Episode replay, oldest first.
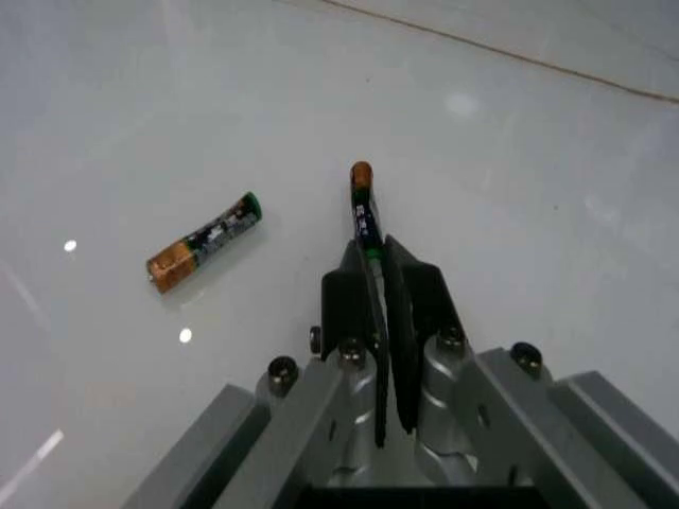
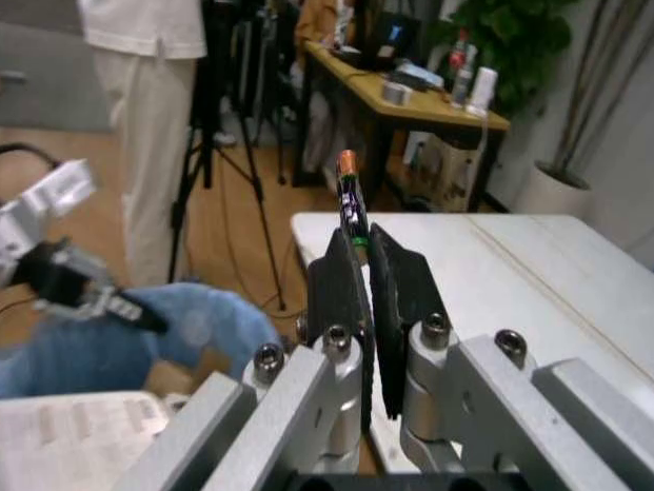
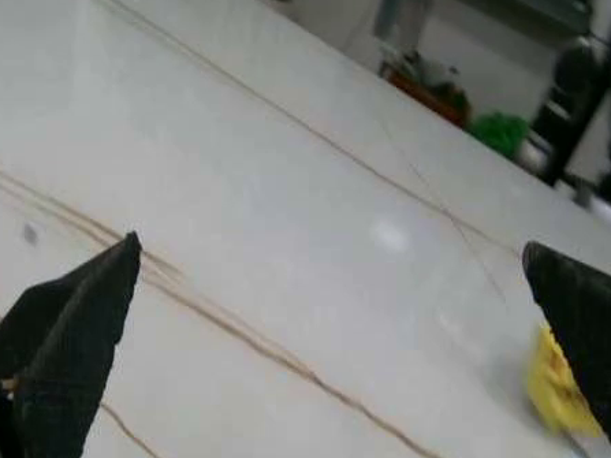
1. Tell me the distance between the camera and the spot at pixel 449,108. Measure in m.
approximately 1.966 m
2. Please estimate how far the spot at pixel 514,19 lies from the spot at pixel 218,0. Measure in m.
approximately 1.818 m
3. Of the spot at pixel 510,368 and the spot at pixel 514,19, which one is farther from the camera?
the spot at pixel 514,19
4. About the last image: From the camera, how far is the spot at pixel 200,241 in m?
approximately 0.273 m
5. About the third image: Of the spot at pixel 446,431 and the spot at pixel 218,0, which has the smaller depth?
the spot at pixel 446,431
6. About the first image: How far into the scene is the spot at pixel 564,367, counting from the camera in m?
approximately 0.108 m
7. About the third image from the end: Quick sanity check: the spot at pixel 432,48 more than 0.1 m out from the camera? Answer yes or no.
yes
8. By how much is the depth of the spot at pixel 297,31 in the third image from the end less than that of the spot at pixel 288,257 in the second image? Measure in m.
1.606 m
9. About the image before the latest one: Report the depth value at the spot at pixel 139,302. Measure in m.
approximately 0.332 m
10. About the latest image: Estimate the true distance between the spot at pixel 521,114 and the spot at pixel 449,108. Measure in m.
approximately 0.448 m
